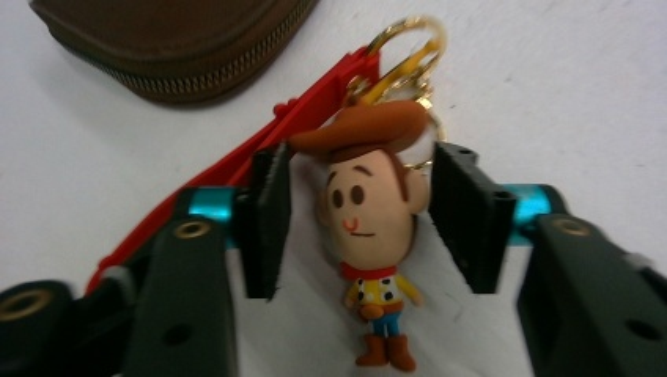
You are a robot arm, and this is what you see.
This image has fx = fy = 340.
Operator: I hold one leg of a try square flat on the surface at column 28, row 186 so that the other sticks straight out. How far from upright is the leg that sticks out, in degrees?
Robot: 0
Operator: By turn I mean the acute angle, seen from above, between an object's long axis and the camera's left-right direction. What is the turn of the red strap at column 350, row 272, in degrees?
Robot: 6
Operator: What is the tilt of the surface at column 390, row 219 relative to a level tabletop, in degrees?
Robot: 21
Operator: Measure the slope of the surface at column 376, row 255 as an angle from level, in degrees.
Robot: 31
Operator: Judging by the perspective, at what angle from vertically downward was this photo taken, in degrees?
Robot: 20
